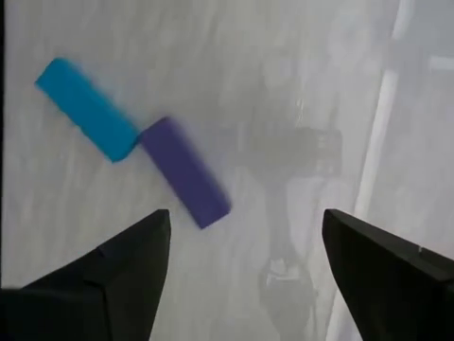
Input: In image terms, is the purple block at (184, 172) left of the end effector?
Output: Yep.
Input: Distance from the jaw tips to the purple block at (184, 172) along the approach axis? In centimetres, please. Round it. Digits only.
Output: 9
